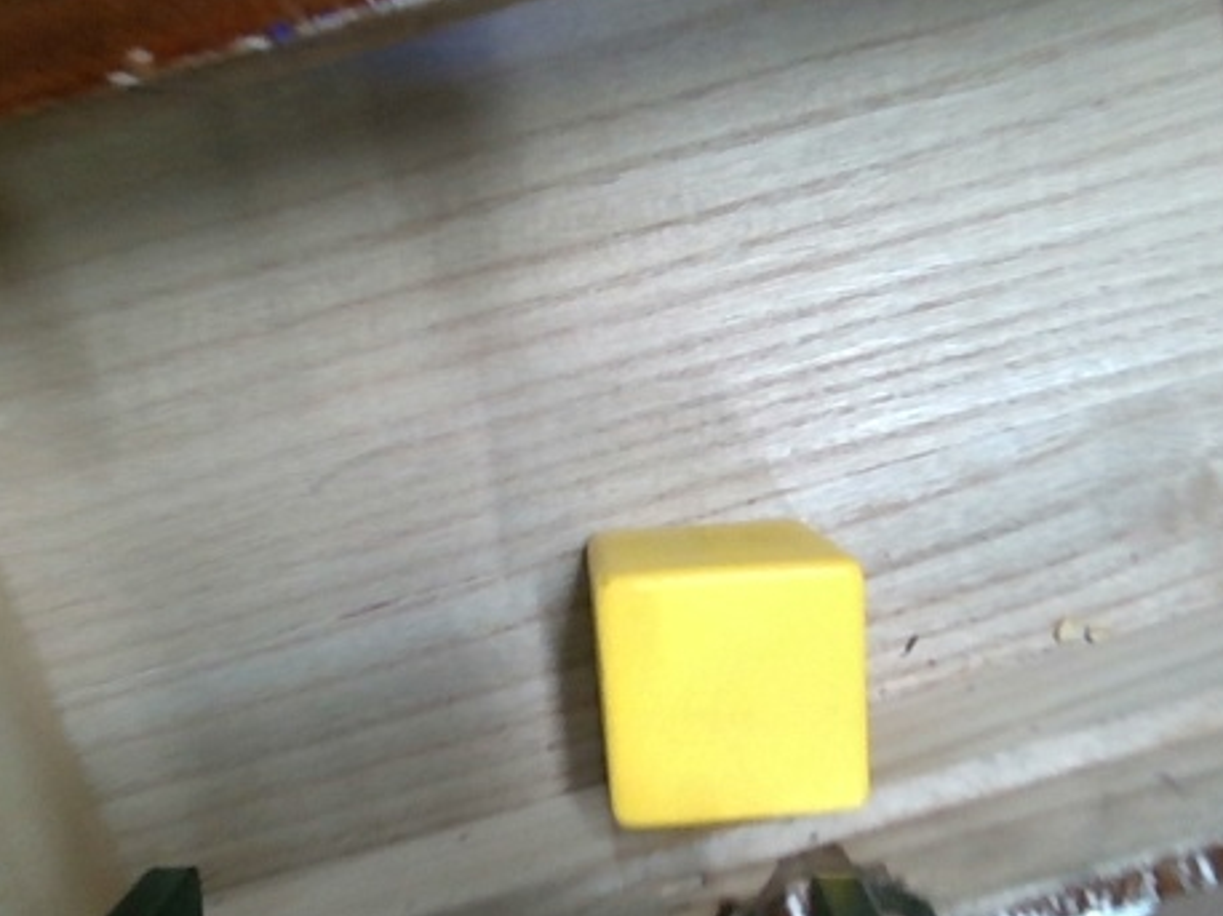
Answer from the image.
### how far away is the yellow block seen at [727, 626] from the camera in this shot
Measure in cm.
18.6

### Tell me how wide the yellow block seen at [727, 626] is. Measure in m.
0.048

